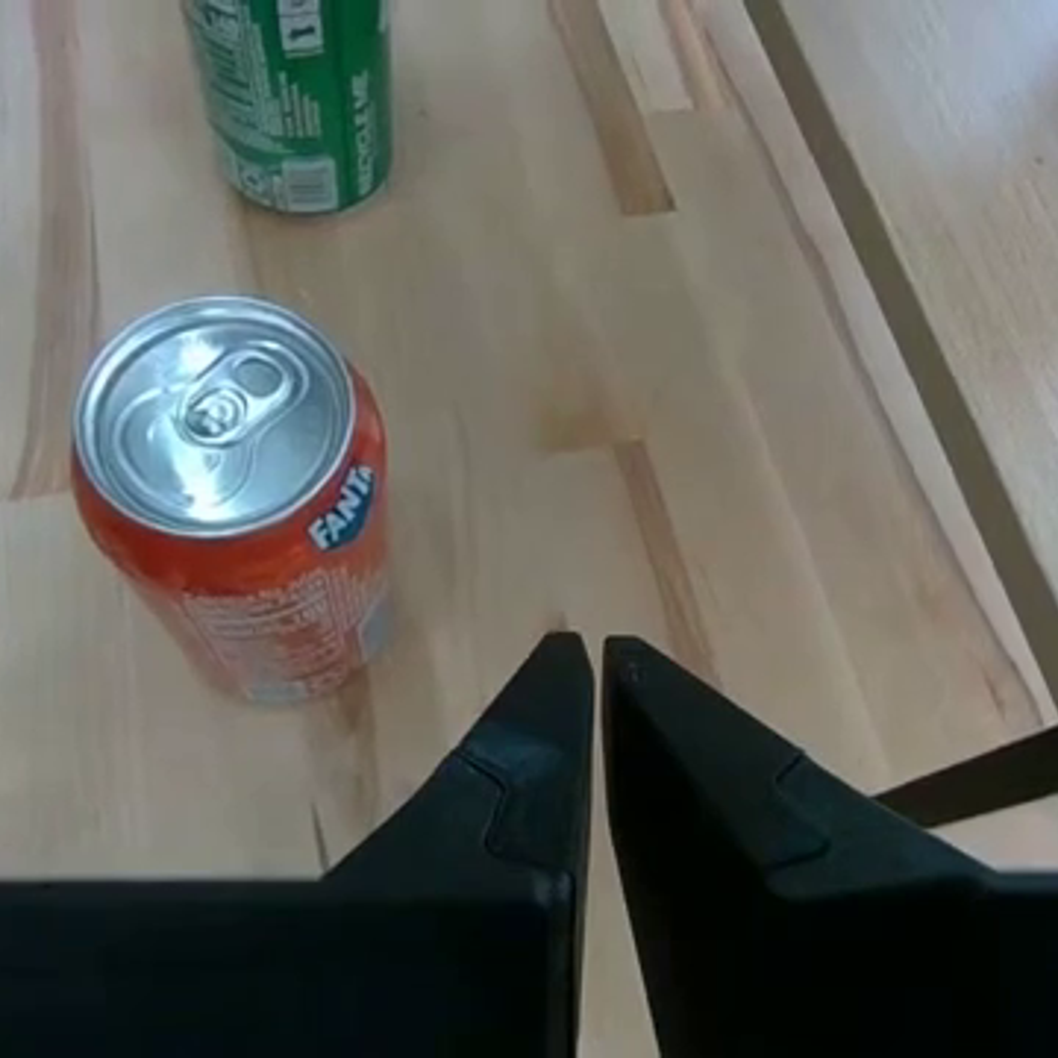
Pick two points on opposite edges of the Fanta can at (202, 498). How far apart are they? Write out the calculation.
Physical span: about 6.1 cm
Opposite edges: (74, 498), (386, 498)
Apparent span = 386 - 74 = 312 px
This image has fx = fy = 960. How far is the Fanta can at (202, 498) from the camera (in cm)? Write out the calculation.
Depth = focal length * physical span / apparent span = 960 * 6.1 / 312 = 18.8 cm
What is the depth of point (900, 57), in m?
0.216
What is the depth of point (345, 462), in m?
0.189
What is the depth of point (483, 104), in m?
0.391
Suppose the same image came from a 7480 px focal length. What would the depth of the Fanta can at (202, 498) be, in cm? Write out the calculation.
Depth = focal length * physical span / apparent span = 7480 * 6.1 / 312 = 146.2 cm
